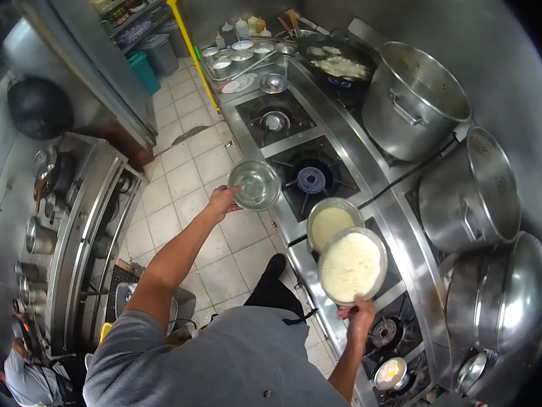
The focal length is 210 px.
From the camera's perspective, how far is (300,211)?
2.559ft

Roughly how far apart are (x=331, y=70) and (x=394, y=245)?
2.491ft

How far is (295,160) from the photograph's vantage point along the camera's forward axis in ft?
2.834

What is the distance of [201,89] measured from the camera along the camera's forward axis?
200.3 cm

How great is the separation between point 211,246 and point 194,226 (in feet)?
3.500

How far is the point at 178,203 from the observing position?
1656mm

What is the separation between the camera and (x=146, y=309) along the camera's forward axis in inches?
9.98

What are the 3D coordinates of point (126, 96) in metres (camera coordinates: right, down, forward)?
(-1.256, -0.958, 1.334)

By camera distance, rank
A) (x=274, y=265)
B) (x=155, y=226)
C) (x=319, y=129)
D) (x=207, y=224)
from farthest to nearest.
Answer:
(x=155, y=226), (x=274, y=265), (x=319, y=129), (x=207, y=224)

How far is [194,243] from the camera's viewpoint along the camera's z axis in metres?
0.447

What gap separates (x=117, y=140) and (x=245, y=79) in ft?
3.942

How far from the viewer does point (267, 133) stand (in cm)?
90.4

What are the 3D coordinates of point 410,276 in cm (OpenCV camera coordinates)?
(58.5, 30.0, 68.8)

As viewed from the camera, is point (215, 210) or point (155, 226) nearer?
point (215, 210)

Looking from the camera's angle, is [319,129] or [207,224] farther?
[319,129]

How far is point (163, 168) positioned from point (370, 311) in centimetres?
194.1

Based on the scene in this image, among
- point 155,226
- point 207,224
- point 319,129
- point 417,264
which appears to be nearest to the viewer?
point 207,224

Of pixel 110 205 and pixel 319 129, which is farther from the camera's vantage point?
pixel 110 205

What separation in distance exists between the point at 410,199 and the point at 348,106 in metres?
0.438

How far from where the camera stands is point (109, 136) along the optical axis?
1.253 metres

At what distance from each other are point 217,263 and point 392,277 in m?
1.183

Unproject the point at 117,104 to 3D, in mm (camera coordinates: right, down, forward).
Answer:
(-1233, -818, 1210)

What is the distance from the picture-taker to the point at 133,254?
5.062 ft
